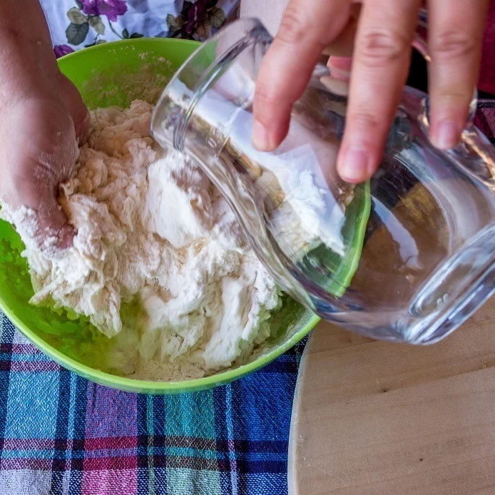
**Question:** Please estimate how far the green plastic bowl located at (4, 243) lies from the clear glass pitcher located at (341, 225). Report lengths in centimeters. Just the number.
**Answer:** 24.1

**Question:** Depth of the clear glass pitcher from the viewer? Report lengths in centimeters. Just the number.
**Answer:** 38.0

